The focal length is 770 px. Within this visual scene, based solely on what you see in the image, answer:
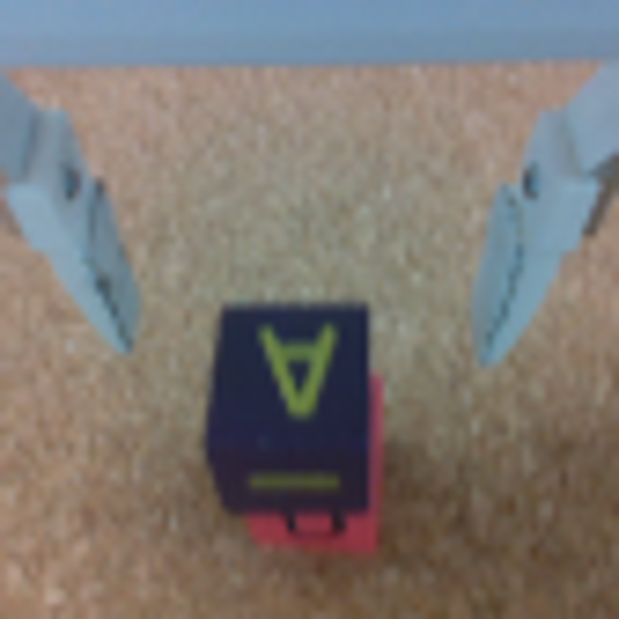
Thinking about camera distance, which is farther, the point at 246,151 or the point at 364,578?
the point at 246,151

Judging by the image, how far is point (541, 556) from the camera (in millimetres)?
205

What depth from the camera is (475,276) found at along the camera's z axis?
26.2cm

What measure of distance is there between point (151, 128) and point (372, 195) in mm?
100

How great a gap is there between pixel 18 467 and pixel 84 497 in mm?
24

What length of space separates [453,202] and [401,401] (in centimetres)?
8.5

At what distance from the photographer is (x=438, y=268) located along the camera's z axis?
26.5cm

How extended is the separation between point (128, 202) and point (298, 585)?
0.161 meters

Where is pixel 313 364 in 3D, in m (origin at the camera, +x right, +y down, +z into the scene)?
(-0.001, 0.011, 0.164)

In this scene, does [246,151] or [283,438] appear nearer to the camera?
[283,438]

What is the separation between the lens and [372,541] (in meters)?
0.204

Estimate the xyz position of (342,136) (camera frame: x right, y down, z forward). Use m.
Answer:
(0.010, -0.070, 0.309)

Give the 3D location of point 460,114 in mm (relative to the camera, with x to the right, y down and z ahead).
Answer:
(57, -78, 309)

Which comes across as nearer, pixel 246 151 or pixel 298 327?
pixel 298 327

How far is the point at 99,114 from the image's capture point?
32.9 cm

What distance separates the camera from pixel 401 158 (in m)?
0.299

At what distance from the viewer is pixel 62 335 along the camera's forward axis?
263 millimetres

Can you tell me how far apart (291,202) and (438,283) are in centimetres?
6.6

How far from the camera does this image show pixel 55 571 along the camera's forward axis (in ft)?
0.705

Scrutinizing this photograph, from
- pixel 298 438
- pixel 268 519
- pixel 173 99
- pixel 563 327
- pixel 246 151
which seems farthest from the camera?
pixel 173 99

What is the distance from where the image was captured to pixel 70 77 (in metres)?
0.345

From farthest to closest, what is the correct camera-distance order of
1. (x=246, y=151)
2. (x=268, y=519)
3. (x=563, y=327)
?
(x=246, y=151) > (x=563, y=327) > (x=268, y=519)

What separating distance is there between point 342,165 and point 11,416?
5.86 inches
